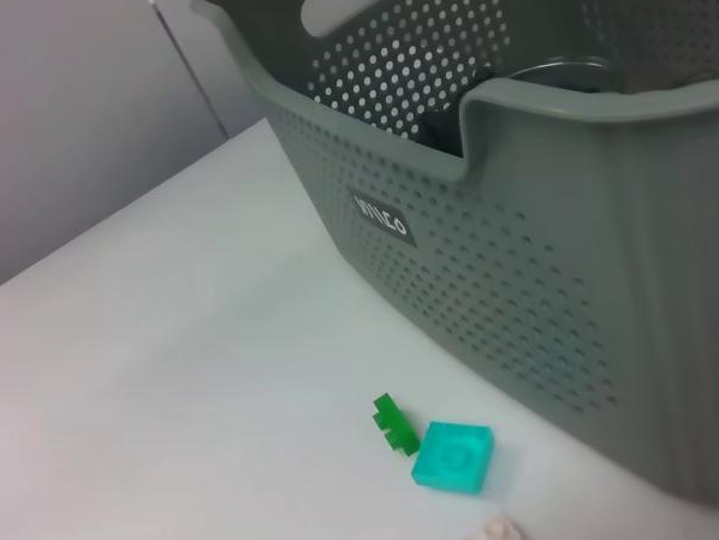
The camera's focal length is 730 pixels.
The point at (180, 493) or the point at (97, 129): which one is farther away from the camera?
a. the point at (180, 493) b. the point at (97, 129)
b
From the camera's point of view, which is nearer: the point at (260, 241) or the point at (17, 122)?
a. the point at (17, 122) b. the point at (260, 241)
b
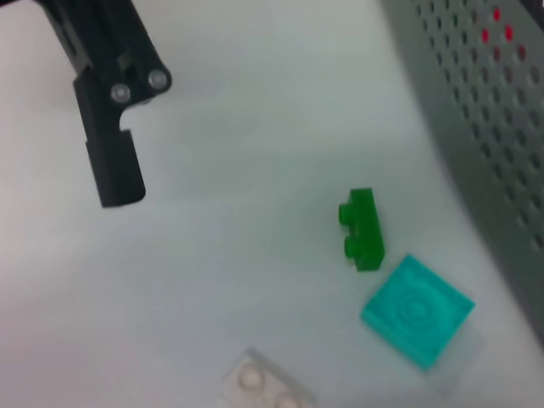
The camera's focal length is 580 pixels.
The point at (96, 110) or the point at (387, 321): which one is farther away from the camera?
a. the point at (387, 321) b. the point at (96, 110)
a
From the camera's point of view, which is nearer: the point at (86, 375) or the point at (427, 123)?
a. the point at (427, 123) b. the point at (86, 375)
b
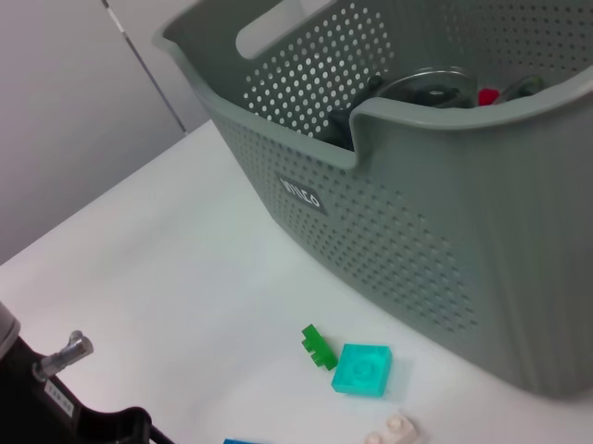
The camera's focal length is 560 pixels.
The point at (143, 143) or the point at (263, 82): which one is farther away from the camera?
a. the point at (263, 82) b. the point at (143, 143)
b
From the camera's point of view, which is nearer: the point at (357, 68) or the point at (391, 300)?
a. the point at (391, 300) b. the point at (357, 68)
a
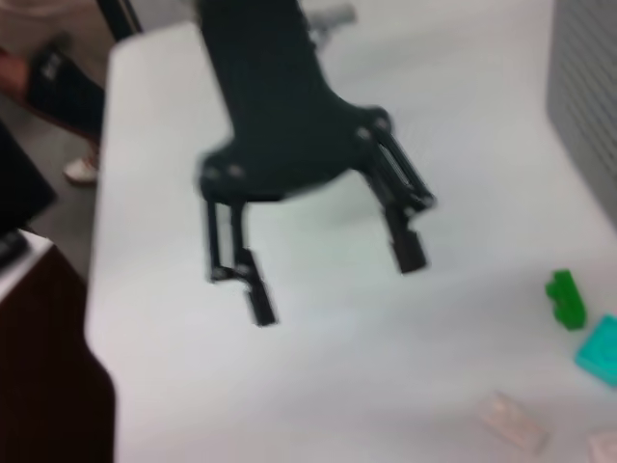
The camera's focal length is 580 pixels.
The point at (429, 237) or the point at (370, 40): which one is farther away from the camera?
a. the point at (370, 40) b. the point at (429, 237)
a
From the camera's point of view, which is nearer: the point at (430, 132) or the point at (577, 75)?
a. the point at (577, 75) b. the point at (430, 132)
a
